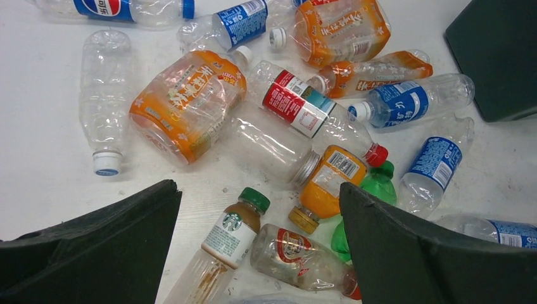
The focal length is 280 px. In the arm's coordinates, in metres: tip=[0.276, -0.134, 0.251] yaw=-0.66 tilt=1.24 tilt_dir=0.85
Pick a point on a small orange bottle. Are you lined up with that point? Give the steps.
Small orange bottle: at (340, 168)
Spot straight below the gripper: (235, 223)
Gap right in the picture ≈ 0.125 m
Gap up in the picture ≈ 0.068 m
Picture right, in the arm's axes = (cos(yaw), sin(yaw)) = (cos(-0.66), sin(-0.66)) = (0.790, -0.613)
Picture up, in the arm's axes = (-sin(yaw), cos(yaw)) = (0.613, 0.790)
Move = gap right × picture right + gap up × picture up = 0.125 × (0.790, -0.613) + 0.068 × (0.613, 0.790) = (0.140, -0.023) m
New position = tip + move = (0.276, -0.134) + (0.140, -0.023) = (0.416, -0.157) m
Length of the move = √(0.140² + (-0.023)²) = 0.142 m
Lined up (within 0.02 m)? 0.142 ≥ 0.02, so no
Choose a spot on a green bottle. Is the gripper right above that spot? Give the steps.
Green bottle: at (377, 185)
Spot straight below the gripper: (235, 223)
Gap right in the picture ≈ 0.189 m
Gap up in the picture ≈ 0.055 m
Picture right, in the arm's axes = (cos(yaw), sin(yaw)) = (cos(-0.66), sin(-0.66)) = (0.790, -0.613)
Picture up, in the arm's axes = (-sin(yaw), cos(yaw)) = (0.613, 0.790)
Move = gap right × picture right + gap up × picture up = 0.189 × (0.790, -0.613) + 0.055 × (0.613, 0.790) = (0.183, -0.072) m
New position = tip + move = (0.276, -0.134) + (0.183, -0.072) = (0.459, -0.206) m
Length of the move = √(0.183² + (-0.072)²) = 0.197 m
Lined up (within 0.02 m)? 0.197 ≥ 0.02, so no
